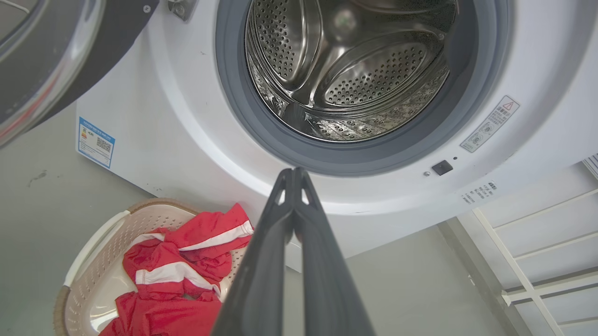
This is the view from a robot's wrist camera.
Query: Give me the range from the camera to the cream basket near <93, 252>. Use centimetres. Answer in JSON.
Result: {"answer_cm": 30.2}
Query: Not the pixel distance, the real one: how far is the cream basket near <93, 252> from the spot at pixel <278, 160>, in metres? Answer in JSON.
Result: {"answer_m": 0.292}
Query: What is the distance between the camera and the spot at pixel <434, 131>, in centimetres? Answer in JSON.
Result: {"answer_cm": 31.4}
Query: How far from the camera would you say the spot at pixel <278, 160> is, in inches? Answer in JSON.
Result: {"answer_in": 15.8}
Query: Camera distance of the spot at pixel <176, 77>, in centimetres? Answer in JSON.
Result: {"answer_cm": 32.9}
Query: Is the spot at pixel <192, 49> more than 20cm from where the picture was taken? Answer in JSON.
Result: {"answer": true}
